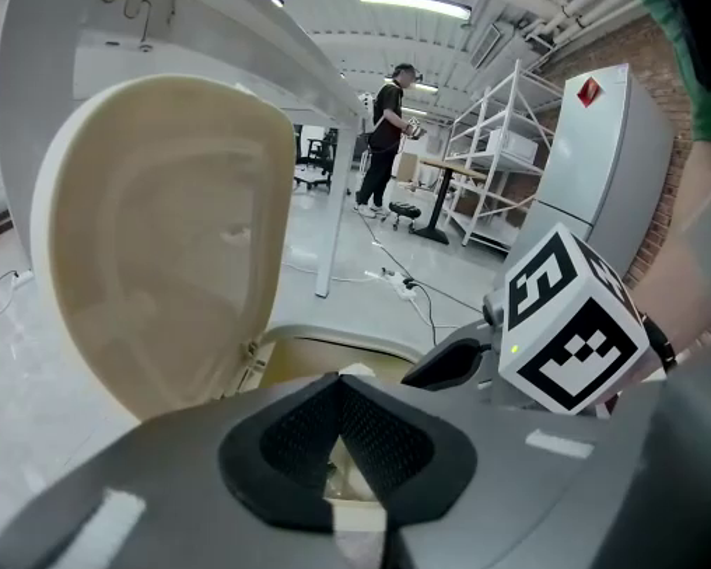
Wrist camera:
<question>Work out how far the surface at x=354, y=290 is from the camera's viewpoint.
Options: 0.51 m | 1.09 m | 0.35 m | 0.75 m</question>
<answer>1.09 m</answer>
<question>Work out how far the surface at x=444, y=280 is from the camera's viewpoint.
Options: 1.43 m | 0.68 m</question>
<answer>1.43 m</answer>
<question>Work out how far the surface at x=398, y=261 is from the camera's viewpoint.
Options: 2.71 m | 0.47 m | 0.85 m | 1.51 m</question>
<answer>1.51 m</answer>
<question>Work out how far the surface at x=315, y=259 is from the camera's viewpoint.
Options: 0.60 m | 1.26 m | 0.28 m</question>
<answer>1.26 m</answer>
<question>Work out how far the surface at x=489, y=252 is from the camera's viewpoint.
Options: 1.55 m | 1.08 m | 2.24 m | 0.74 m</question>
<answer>2.24 m</answer>
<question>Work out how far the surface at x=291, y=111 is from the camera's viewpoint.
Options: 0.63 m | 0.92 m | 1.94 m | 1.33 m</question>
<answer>0.63 m</answer>
